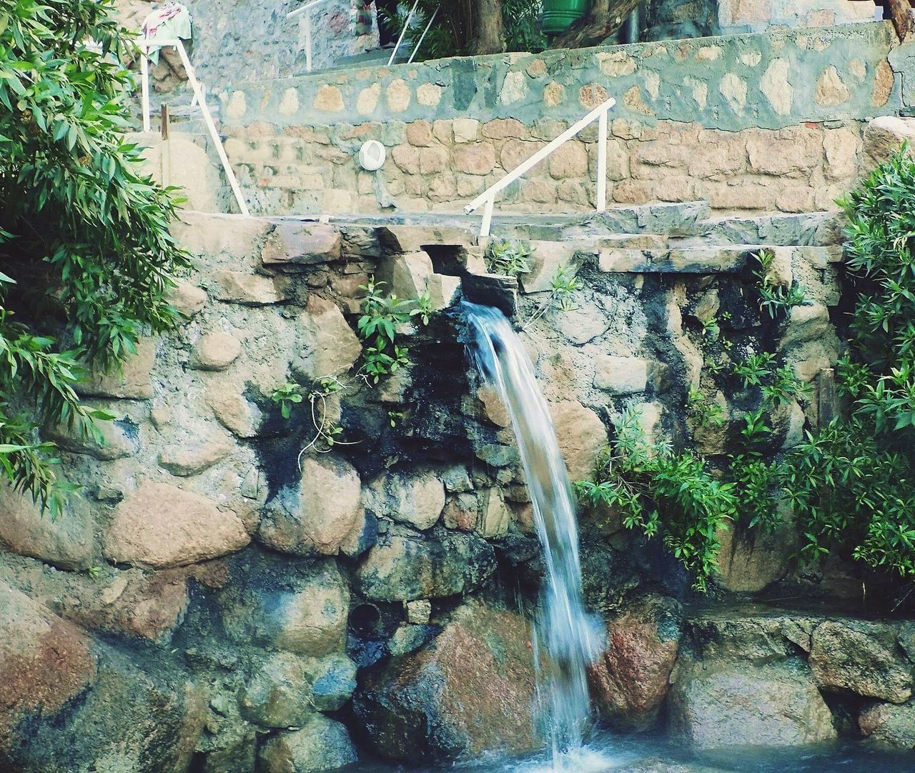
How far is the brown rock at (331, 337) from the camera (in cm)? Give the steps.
Endpoints: (316, 295), (316, 380)
Real span ≈ 36.3 cm
Apparent span = 380 - 295 = 85 px
Focal length ≈ 1030 px
Distance = focal length × real span / apparent span = 1030 × 36.3 / 85 = 439.9 cm
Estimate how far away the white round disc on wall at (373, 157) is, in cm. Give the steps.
Endpoints: (372, 139), (372, 171)
Real span ≈ 22.0 cm
Apparent span = 171 - 139 = 32 px
Distance = focal length × real span / apparent span = 1030 × 22.0 / 32 = 708.1 cm
